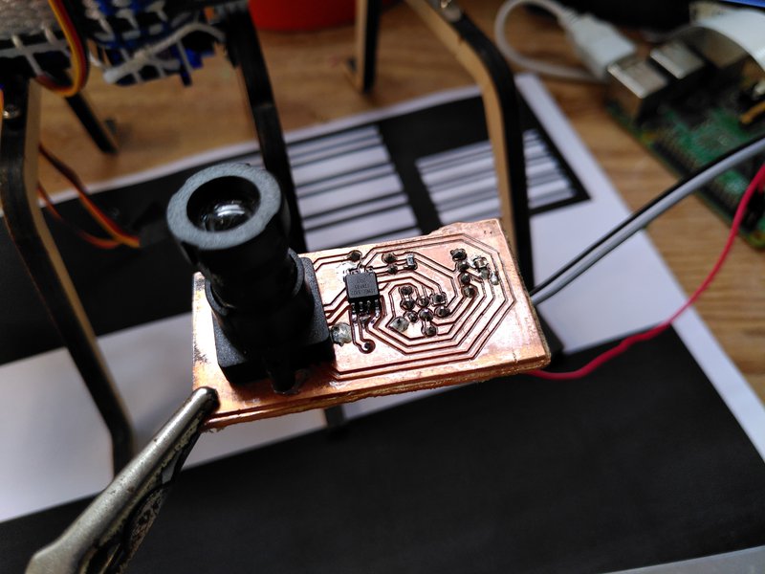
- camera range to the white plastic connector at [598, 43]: 28.0 centimeters.
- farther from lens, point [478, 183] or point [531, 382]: Point [478, 183].
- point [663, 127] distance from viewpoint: 27.4 centimeters.
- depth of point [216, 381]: 17.5 centimeters.
